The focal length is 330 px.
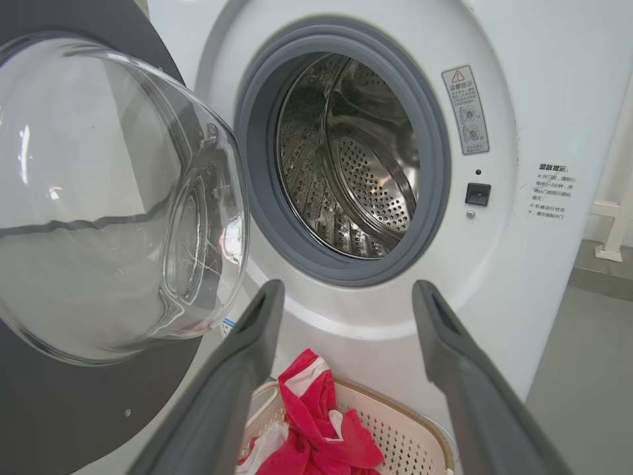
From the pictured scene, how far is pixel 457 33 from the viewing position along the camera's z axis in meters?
0.296

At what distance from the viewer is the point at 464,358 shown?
68 millimetres

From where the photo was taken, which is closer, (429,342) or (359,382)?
(429,342)

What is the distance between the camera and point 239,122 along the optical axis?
1.660ft

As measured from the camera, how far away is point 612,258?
0.939 metres

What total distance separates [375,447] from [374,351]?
152 mm

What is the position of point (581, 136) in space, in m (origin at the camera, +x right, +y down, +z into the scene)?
(0.213, -0.082, 0.251)

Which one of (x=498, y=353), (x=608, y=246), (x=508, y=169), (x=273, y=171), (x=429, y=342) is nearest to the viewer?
(x=429, y=342)

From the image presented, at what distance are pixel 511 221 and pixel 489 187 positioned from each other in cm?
4.1

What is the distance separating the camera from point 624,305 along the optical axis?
865 mm

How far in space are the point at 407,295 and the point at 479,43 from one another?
0.285 meters

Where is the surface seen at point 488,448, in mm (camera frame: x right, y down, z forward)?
(30, 37, 52)

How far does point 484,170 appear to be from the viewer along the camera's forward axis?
1.050 ft

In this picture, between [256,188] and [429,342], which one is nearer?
[429,342]

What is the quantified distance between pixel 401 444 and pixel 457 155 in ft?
1.413

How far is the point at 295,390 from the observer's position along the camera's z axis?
1.604ft

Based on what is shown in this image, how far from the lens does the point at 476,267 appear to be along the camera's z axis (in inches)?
13.85
